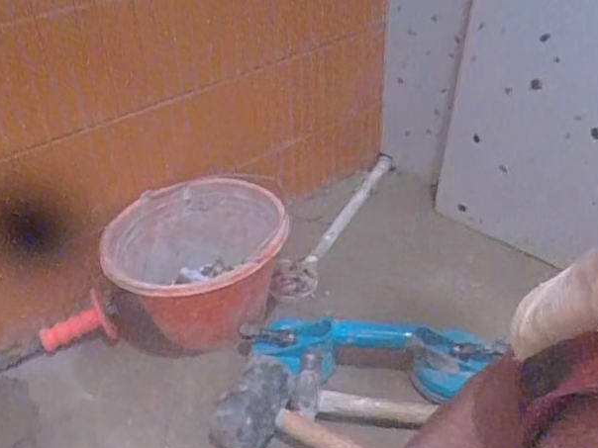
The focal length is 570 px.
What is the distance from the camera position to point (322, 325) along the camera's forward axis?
73.8cm

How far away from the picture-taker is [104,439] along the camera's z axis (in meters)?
0.69

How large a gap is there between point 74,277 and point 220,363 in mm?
256

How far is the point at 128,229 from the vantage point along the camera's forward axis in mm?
821

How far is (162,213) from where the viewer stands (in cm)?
84.2

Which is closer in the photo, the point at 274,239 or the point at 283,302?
the point at 274,239

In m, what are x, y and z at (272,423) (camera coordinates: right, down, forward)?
(-0.029, 0.221, 0.635)

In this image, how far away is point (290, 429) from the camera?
25.29 inches

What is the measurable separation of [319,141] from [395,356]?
47.9cm

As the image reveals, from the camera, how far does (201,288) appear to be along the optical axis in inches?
26.59

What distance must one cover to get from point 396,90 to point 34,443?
89.9 centimetres

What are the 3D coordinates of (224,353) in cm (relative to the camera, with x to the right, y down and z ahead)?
(-10.5, 18.1, 79.8)

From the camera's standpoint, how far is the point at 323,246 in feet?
3.21

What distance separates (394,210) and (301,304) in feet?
0.92

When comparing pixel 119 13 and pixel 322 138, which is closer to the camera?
pixel 119 13

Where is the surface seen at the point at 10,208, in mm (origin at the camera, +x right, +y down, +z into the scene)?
(-385, -21, 746)

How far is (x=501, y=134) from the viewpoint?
0.90 metres

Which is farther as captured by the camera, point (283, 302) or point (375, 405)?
point (283, 302)

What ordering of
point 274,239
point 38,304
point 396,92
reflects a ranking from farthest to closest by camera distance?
point 396,92 → point 38,304 → point 274,239

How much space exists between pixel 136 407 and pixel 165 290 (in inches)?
6.58

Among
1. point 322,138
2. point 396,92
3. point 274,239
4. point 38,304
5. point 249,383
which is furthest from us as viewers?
point 396,92

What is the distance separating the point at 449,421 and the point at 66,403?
1.691 ft

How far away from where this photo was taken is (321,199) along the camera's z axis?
105.8 cm
